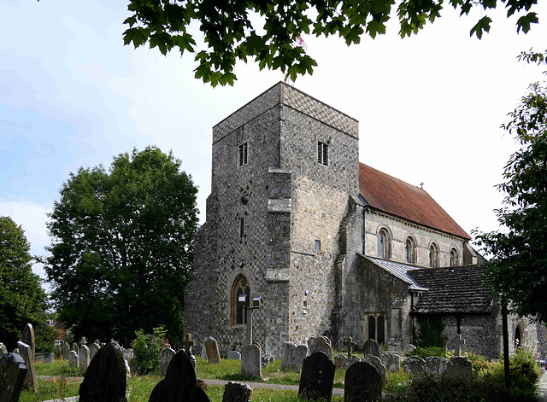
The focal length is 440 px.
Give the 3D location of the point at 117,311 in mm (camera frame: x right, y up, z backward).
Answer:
(-8789, -6212, -24625)

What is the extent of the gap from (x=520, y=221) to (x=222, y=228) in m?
16.9

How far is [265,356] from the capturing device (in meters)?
17.6

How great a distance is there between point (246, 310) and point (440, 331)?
8969mm

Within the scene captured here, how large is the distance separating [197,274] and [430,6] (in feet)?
67.7

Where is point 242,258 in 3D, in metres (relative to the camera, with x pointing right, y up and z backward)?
(-1.58, -2.91, -22.20)

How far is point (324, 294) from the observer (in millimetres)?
21453

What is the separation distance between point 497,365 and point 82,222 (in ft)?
71.4

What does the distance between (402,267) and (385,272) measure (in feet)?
14.1

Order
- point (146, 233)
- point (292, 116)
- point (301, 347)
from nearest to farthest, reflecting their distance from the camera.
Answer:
point (301, 347), point (292, 116), point (146, 233)

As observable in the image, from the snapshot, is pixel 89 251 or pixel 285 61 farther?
pixel 89 251

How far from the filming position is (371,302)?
21.9 meters

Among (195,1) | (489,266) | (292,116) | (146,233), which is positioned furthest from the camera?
(146,233)

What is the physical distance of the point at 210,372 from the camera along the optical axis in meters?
14.3

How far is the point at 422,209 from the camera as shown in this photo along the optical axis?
30.7m

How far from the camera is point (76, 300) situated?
2420cm

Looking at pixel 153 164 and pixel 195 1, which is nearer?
pixel 195 1

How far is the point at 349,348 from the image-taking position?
16984mm

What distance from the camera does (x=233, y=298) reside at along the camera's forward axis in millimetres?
22516

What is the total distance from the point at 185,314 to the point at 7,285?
12.8m

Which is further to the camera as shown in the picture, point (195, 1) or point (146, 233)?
point (146, 233)

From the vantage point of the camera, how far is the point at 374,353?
14766mm

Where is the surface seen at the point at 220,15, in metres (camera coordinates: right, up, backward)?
(-0.67, 2.37, -5.59)
